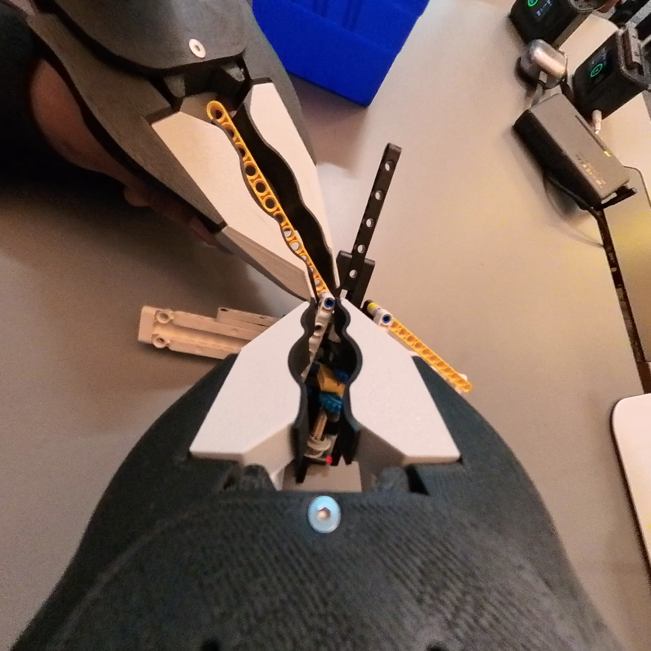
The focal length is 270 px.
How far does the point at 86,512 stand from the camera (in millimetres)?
154

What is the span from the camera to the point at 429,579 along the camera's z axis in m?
0.042

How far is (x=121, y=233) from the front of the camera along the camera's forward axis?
0.186 meters

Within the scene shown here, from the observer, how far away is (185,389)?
7.03 inches

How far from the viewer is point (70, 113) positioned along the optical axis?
4.81 inches

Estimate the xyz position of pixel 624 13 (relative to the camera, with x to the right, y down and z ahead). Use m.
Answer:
(1.607, -1.678, 1.470)

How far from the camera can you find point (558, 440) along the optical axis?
0.249m

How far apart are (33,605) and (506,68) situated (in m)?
0.625

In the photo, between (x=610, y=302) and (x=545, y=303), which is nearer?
(x=545, y=303)

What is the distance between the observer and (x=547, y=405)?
0.834ft

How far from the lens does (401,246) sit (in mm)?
246

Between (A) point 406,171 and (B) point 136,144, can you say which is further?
(A) point 406,171

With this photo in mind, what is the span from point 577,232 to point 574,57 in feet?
0.940

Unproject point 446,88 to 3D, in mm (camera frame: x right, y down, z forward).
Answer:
(134, -262, 302)

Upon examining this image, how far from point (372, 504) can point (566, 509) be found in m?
0.301

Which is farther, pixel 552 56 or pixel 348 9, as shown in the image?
pixel 552 56

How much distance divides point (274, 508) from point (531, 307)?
313mm

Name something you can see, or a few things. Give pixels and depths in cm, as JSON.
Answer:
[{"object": "blue bin", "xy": [334, 42], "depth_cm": 21.6}]
